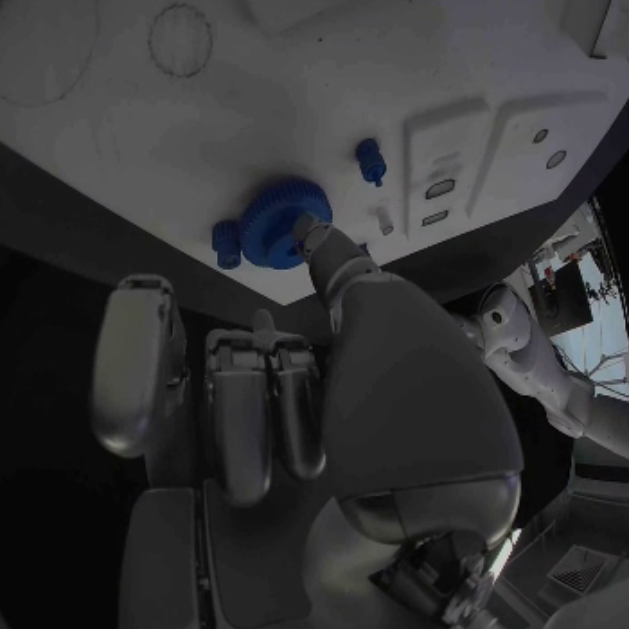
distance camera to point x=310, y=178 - 13.6 centimetres
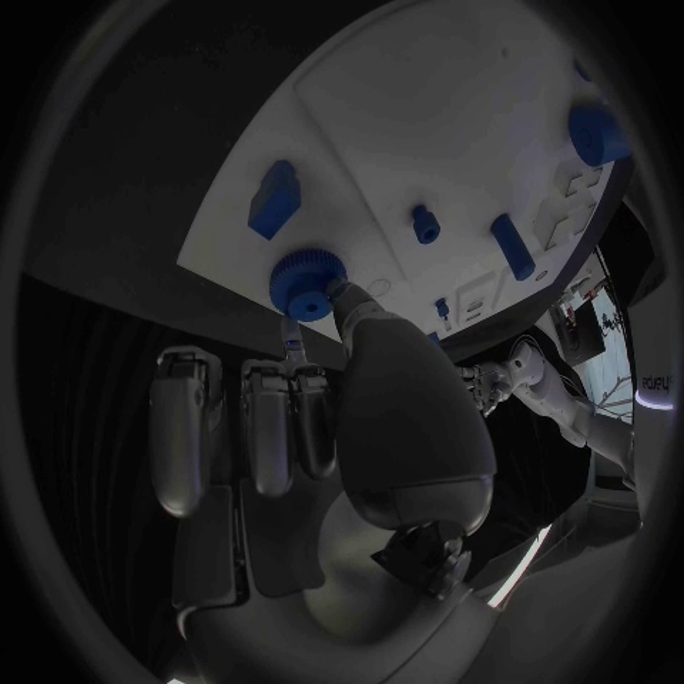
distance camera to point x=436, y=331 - 30.9 centimetres
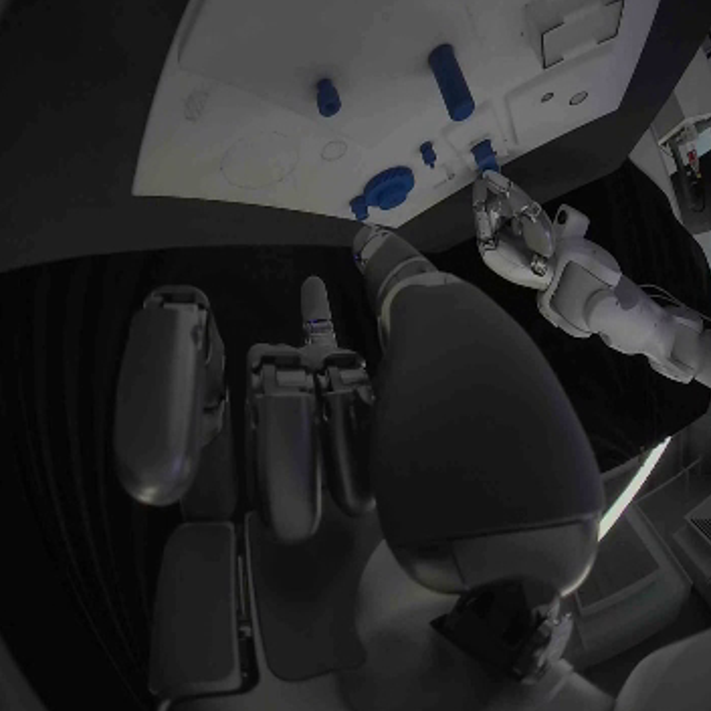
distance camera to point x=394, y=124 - 17.2 centimetres
